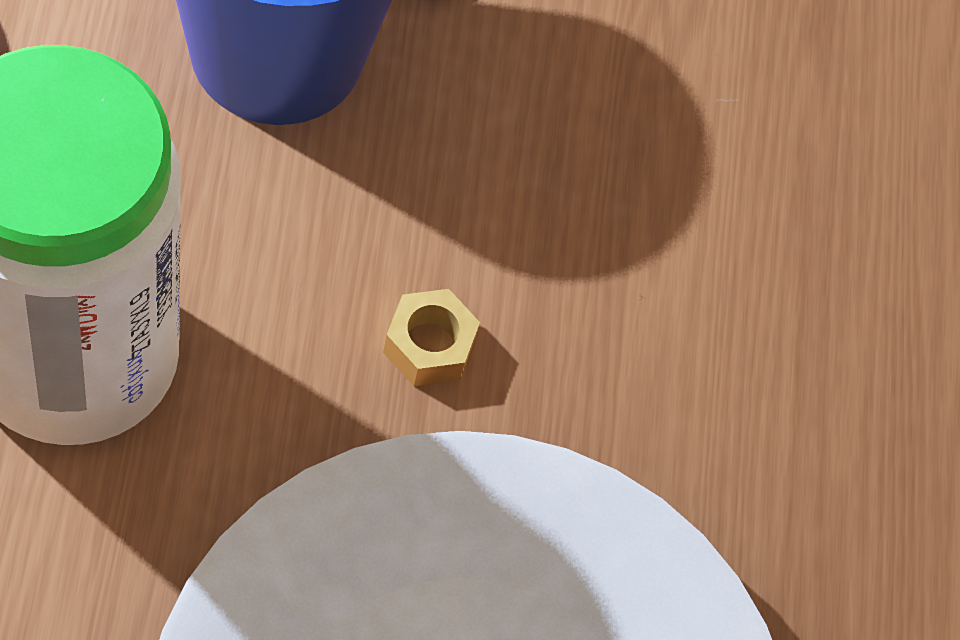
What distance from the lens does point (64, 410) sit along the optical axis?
2.108ft

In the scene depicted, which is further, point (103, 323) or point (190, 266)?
point (190, 266)

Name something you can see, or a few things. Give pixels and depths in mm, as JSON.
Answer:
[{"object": "nut", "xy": [440, 315], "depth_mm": 698}]

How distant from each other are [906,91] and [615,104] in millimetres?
103

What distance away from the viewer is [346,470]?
0.658m

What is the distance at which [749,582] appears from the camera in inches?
26.79

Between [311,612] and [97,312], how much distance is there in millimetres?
119

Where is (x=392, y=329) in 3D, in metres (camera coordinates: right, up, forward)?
(-0.027, -0.003, 0.687)

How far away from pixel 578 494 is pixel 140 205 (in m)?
0.175

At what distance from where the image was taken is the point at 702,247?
73.0 cm

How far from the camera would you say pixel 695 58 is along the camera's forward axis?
2.499ft

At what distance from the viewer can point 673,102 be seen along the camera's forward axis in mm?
753

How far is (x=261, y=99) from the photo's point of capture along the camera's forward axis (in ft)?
2.332

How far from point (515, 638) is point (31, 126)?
21.1 cm

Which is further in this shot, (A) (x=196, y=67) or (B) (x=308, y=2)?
(A) (x=196, y=67)

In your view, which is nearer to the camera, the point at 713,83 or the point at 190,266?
the point at 190,266

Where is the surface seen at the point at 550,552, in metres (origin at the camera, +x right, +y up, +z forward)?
(0.021, -0.070, 0.667)

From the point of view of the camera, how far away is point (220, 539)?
25.29 inches
